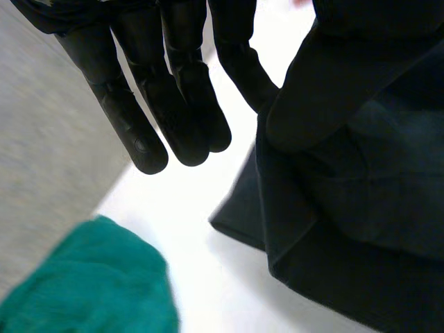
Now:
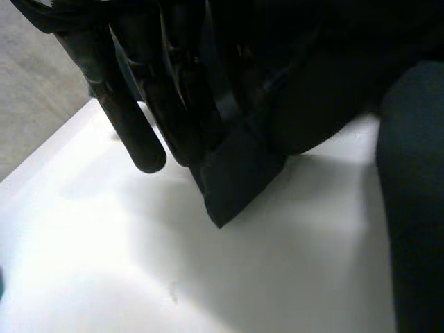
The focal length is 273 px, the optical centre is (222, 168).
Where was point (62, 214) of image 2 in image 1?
[185, 222]
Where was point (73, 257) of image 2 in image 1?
[202, 251]
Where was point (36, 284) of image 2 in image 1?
[185, 262]
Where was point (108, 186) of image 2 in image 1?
[211, 208]
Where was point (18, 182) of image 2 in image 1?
[135, 186]
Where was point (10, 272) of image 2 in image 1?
[166, 254]
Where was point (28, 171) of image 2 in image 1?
[140, 177]
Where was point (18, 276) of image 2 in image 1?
[172, 257]
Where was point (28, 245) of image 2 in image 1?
[170, 239]
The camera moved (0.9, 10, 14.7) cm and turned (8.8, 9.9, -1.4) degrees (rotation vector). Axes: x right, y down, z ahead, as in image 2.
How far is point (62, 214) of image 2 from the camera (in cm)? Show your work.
Same point in image 1: (185, 222)
Lens distortion: small
Without the rotation = (185, 222) rotated by (-8.8, -9.9, 1.4) degrees = (130, 269)
Disparity in x = 130 - 62 = 68 px
Pixels from centre = 130 - 222 = -92 px
Depth = (focal length × move right - pixels from centre × move ahead) / disparity = (273 × 0.9 - (-92) × 14.7) / 68 = (245.7 - (-1352.4)) / 68 = 1598.1 / 68 = 23.5 cm
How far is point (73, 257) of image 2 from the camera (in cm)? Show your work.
Same point in image 1: (202, 251)
Lens distortion: small
Without the rotation = (202, 251) rotated by (-8.8, -9.9, 1.4) degrees = (148, 302)
Disparity in x = 148 - 73 = 75 px
Pixels from centre = 148 - 222 = -74 px
Depth = (focal length × move right - pixels from centre × move ahead) / disparity = (273 × 0.9 - (-74) × 14.7) / 75 = (245.7 - (-1087.8)) / 75 = 1333.5 / 75 = 17.8 cm
